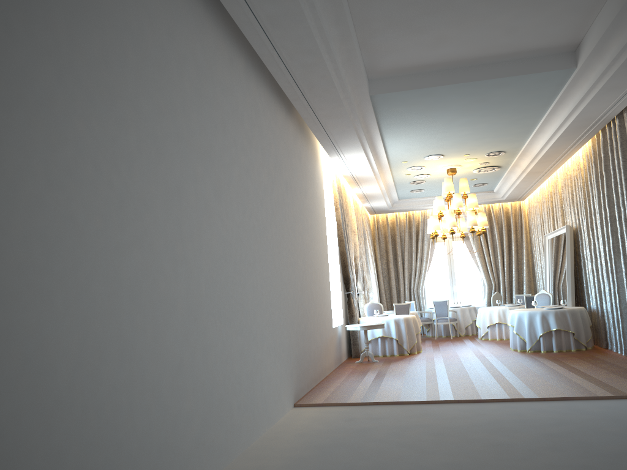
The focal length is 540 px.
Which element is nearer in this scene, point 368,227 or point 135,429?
point 135,429

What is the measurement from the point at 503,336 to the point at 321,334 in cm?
669

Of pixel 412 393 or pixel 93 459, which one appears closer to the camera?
pixel 93 459

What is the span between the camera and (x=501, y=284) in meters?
17.2

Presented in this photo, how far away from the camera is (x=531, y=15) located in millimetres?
6525

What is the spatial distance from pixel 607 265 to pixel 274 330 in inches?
286

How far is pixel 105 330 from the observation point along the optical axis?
3.09m

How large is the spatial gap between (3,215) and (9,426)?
35.9 inches

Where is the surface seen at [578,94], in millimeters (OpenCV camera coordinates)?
(4071, -2155, 8327)

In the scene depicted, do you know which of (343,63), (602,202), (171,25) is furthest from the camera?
(602,202)

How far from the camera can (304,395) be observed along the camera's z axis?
7.69 metres

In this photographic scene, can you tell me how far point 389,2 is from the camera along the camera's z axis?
6.02 m

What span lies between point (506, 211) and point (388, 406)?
494 inches

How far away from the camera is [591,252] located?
11389mm

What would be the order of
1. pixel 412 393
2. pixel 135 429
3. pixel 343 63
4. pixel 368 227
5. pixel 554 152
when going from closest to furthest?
pixel 135 429 → pixel 343 63 → pixel 412 393 → pixel 554 152 → pixel 368 227

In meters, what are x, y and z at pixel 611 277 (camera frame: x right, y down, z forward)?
(5.54, 0.79, 10.11)

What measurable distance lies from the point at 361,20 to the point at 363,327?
20.6ft

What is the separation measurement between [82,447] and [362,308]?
1208 cm

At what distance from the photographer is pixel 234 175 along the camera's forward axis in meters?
5.52

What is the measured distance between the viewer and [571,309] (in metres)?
10.9

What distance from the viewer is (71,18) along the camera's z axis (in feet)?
9.91

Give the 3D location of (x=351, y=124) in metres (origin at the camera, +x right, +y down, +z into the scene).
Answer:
(0.60, -1.76, 8.62)

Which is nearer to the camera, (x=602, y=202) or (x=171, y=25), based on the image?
(x=171, y=25)
